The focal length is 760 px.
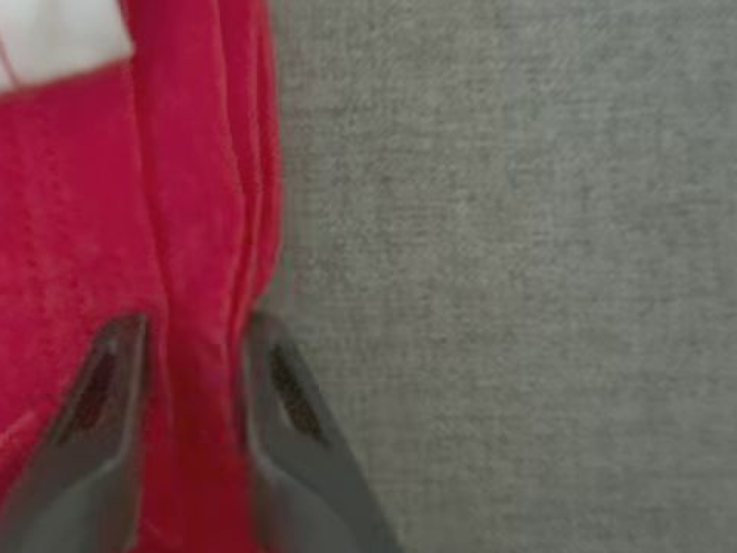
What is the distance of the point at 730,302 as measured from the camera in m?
0.11

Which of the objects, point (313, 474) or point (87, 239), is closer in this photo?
point (313, 474)

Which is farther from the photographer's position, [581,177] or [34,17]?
[581,177]

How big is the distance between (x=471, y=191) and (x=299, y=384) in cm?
3.7

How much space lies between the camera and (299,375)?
0.277 feet

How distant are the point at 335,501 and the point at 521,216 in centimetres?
5.0

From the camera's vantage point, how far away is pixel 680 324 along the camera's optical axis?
106 millimetres

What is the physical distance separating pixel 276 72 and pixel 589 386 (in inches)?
2.25

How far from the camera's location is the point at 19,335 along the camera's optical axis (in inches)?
3.59

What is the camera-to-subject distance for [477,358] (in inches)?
4.04

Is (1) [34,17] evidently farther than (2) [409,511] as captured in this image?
No

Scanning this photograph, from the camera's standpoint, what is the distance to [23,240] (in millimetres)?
92

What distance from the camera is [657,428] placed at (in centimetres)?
10.5

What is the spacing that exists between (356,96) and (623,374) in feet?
0.16

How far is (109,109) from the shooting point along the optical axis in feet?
0.30

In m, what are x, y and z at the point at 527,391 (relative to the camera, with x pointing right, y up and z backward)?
(0.020, -0.015, -0.103)

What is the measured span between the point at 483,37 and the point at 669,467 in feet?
0.20

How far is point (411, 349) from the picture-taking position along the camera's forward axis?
0.10 m

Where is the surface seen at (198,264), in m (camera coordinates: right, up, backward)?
(-0.021, 0.001, -0.093)

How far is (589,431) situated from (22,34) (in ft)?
0.27

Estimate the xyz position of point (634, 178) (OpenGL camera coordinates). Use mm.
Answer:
(33, 13, -106)
